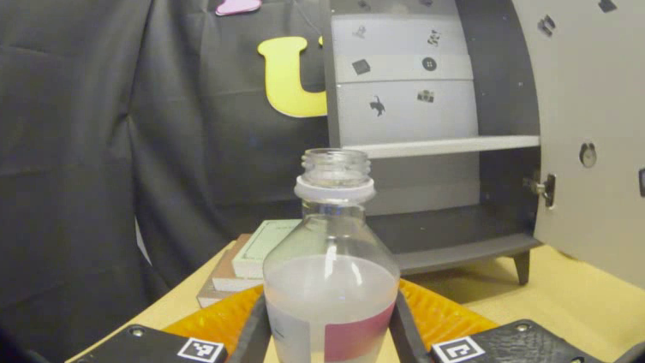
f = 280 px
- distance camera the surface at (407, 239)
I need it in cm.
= 51.8
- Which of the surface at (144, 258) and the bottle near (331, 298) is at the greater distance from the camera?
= surface at (144, 258)
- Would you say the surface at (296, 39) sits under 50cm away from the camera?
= no
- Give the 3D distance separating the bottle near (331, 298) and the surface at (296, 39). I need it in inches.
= 37.0
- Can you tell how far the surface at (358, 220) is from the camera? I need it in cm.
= 11.2
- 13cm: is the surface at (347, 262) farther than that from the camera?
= no
